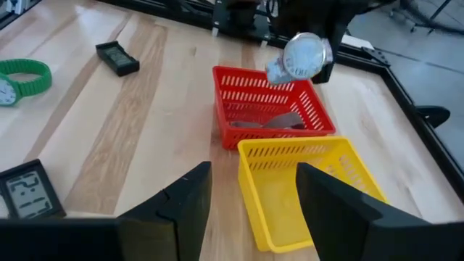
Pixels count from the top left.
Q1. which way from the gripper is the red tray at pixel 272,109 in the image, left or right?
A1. right

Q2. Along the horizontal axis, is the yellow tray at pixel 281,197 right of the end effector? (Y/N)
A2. Y

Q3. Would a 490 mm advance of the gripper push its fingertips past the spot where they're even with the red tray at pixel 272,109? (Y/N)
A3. Y

